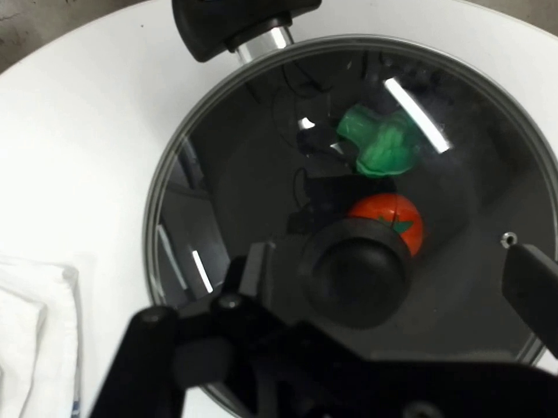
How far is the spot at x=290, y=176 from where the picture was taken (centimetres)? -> 34.6
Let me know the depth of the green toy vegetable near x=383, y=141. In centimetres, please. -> 31.5
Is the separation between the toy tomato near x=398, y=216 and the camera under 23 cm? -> Nope.
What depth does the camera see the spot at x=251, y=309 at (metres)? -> 0.113
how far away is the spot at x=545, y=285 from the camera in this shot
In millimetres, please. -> 130
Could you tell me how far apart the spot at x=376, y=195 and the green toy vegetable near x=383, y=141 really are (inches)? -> 1.8
